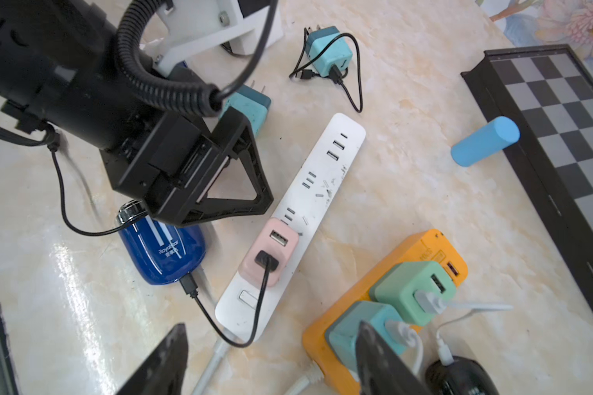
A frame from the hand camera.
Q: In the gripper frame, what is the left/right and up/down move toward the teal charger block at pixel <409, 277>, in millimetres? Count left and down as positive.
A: [-98, 46]
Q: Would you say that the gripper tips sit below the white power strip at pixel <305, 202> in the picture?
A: yes
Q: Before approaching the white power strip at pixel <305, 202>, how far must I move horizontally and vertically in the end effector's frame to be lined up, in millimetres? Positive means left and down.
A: [-29, 28]
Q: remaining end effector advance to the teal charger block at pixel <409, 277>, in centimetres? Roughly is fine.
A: 8
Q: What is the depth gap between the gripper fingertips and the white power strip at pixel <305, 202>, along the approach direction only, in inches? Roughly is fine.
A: 6
